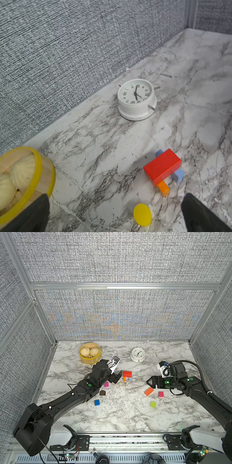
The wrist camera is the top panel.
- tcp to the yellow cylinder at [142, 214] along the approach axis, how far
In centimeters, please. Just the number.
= 7.7
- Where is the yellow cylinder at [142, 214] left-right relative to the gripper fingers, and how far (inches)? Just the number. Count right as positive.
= +1.9
